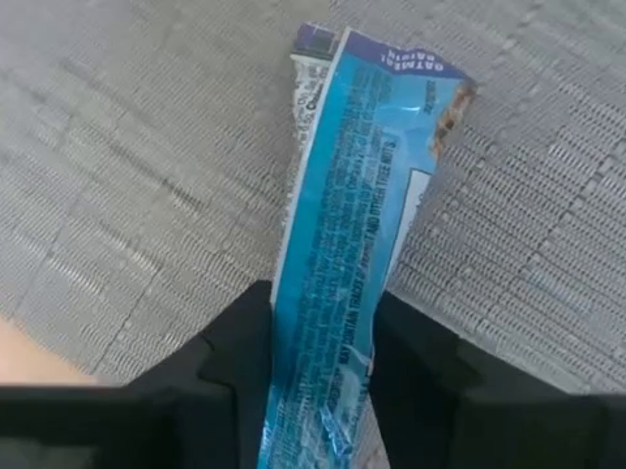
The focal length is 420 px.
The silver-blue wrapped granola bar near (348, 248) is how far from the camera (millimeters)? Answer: 86mm
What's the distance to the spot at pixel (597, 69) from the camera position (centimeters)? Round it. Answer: 10cm
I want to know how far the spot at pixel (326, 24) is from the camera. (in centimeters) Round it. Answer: 10cm
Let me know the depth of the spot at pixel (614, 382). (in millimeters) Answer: 109mm
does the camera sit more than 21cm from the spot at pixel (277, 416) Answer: No
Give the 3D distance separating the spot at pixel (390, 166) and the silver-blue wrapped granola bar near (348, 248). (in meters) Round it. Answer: 0.02m
